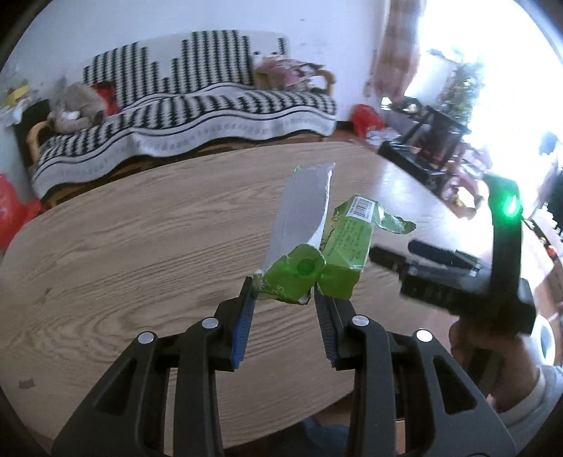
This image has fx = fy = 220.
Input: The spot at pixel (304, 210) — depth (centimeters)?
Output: Approximately 11.4cm.
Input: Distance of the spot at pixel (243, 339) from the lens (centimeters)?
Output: I'd say 7.6cm.
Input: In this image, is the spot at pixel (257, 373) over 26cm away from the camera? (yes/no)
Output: no
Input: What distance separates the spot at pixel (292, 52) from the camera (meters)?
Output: Around 1.323m.
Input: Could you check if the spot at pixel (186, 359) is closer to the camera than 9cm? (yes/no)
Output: yes
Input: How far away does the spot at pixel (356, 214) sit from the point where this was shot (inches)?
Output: Looks like 5.1in.
